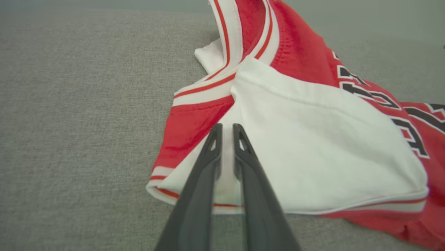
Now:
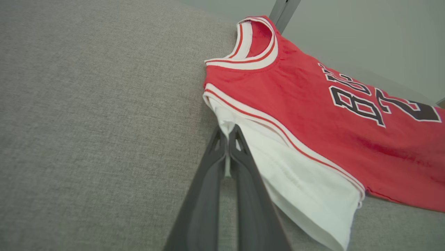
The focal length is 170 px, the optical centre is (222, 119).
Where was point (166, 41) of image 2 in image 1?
[52, 109]
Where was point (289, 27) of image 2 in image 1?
out of view
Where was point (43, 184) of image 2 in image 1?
out of view
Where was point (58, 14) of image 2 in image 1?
out of view
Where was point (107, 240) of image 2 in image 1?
out of view
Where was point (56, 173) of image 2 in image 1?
out of view
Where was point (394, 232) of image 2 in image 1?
out of view
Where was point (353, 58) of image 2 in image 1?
[347, 13]
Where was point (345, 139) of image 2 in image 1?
[363, 218]
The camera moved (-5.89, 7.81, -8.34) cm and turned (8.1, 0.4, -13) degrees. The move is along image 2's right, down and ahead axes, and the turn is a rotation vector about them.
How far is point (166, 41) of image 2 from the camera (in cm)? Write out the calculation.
In image 1: (52, 109)
Lens distortion: too large to triangulate
Estimated depth ≈ 21.0 cm
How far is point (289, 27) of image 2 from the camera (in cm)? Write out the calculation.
In image 1: out of view, so can't triangulate
Estimated depth ≈ 61.8 cm
